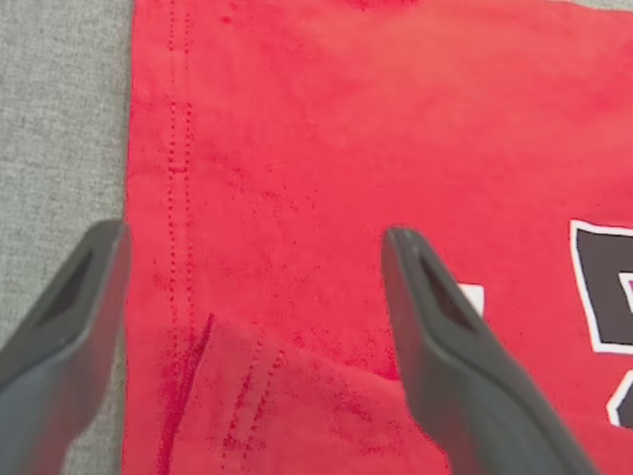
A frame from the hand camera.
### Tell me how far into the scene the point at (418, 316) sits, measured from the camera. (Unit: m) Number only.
0.088

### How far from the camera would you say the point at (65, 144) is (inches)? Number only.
6.7

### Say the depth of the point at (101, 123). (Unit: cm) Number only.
17.8

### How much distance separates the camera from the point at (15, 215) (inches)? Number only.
6.2

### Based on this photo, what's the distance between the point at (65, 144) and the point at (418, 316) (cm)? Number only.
12.4

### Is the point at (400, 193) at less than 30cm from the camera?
yes

